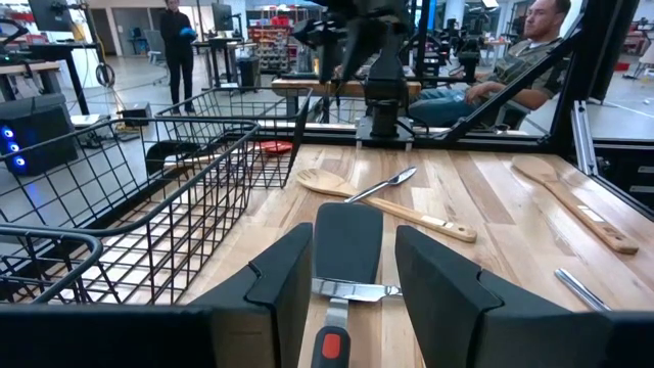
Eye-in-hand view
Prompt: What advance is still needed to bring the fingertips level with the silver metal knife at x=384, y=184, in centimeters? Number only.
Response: 36.1

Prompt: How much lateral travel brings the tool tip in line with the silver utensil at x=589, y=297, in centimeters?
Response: 21.6 to the right

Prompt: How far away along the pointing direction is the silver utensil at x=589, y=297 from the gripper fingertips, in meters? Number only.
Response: 0.140

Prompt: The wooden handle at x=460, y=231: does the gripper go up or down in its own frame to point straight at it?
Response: down

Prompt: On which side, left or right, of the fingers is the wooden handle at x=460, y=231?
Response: right

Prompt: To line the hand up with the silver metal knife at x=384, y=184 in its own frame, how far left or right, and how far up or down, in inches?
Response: 2.7 to the right; 4.2 down

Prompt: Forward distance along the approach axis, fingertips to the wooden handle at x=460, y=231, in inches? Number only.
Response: 9.5

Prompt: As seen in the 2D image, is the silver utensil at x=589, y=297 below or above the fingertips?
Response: below

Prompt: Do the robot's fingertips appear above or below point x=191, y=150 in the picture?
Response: below

